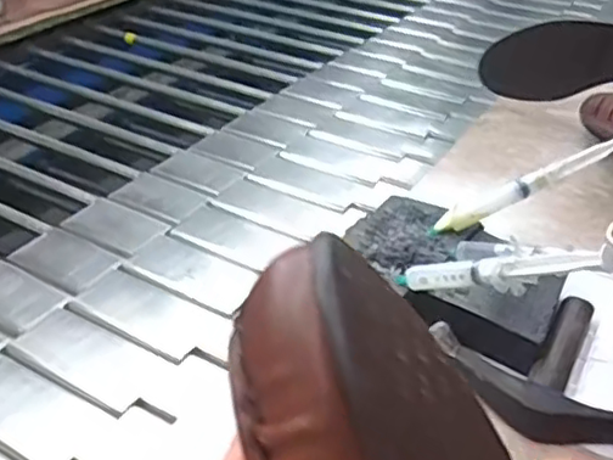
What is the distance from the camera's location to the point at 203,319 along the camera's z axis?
0.617 meters

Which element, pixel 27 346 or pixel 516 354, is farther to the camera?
pixel 27 346

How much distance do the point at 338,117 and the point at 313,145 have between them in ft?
0.281

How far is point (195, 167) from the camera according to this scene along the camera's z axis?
0.829 metres

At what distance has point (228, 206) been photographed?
766 mm

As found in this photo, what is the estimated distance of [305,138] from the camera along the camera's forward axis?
90.5cm

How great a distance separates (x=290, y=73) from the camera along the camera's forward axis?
3.541ft

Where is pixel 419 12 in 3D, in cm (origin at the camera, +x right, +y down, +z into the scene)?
(20.4, -39.3, 134.6)

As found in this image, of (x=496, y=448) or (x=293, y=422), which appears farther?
(x=496, y=448)

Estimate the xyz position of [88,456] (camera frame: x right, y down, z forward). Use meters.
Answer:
(-0.146, 0.152, 0.507)

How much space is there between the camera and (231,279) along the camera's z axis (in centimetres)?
67.0

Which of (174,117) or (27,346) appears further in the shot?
(174,117)

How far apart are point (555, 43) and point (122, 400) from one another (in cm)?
59.7

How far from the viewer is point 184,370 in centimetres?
57.3

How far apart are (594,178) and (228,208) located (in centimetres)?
36.0

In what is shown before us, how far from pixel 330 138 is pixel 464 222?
0.362 metres

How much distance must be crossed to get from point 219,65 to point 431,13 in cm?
45.1

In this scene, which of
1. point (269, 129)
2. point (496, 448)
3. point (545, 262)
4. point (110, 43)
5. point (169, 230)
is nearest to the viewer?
point (496, 448)

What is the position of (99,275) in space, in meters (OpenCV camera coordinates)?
(-0.184, 0.040, 0.670)

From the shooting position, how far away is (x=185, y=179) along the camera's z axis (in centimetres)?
80.5

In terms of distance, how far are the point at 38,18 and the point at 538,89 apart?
2.471 feet

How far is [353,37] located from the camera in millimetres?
1205

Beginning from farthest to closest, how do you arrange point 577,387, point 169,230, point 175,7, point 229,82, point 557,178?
point 175,7 → point 229,82 → point 169,230 → point 557,178 → point 577,387
